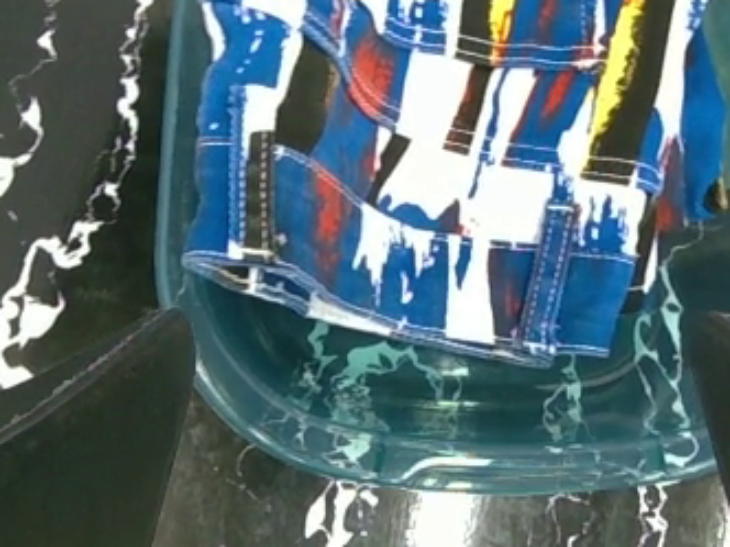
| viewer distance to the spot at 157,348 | 13.4 cm |
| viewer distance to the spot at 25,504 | 9.5 cm |
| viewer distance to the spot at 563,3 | 34.6 cm |
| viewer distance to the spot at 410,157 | 34.4 cm |
